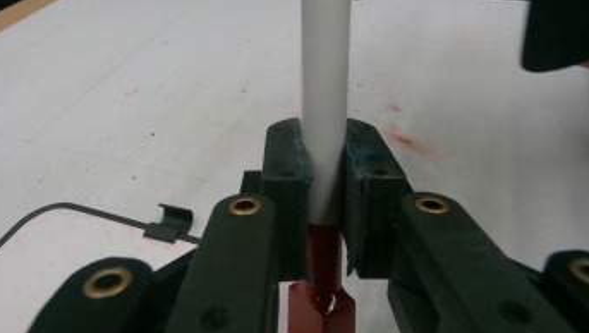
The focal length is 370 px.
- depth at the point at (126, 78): 28.7 centimetres.
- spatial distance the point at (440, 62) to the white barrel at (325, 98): 23.7 centimetres.
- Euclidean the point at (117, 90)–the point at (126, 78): 1.6 centimetres.
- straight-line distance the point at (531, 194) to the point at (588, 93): 11.6 centimetres.
